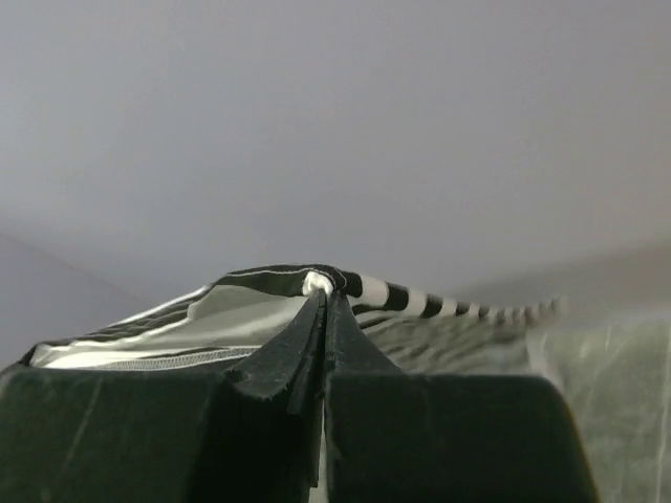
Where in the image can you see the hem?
[315,281]

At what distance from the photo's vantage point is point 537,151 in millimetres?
347

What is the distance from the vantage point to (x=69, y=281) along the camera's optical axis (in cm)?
77.3

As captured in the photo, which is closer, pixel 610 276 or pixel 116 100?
pixel 116 100

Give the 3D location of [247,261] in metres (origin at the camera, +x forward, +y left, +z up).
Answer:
(0.613, 0.142, -0.018)

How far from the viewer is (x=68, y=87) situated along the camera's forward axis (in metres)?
0.41

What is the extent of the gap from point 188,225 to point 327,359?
0.53m

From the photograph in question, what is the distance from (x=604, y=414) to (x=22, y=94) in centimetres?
74.0

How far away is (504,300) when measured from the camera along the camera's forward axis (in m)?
0.54

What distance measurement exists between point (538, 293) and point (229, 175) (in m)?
0.40

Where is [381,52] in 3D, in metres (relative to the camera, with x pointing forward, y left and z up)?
(0.308, -0.028, 0.147)

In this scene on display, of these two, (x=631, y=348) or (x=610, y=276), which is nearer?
(x=610, y=276)

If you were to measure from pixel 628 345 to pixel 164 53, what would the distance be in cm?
60.2

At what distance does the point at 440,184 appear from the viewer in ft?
1.32

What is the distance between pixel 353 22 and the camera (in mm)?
294

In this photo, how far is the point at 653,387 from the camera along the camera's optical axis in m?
0.47

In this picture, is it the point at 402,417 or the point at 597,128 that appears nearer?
the point at 402,417

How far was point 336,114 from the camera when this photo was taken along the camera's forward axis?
14.28 inches
